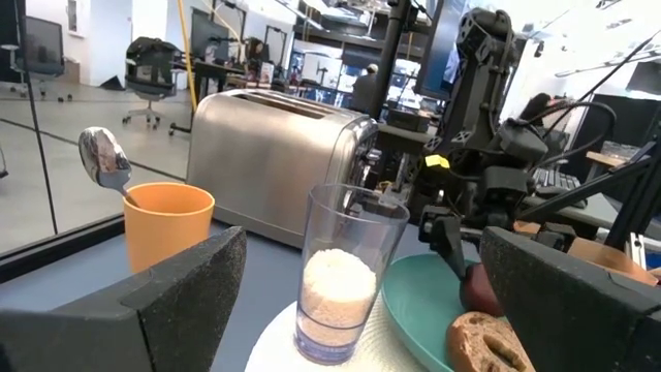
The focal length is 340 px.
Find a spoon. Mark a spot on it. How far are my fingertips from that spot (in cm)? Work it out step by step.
Where the fingertips would meet: pixel (364, 246), depth ≈ 11.0 cm
Spoon: pixel (103, 155), depth ≈ 27.7 cm
Ahead = object depth − fingertip depth = 27.7 − 11.0 = 16.7 cm
Right of the fingertips ≈ -20.3 cm
Down from the fingertips ≈ -4.6 cm
Straight-line distance = √(ahead² + right² + down²) = √(16.7² + (-20.3)² + (-4.6)²) = 26.7 cm
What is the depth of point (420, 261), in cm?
46.3
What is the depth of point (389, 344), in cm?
34.9
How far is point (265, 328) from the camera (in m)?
0.331
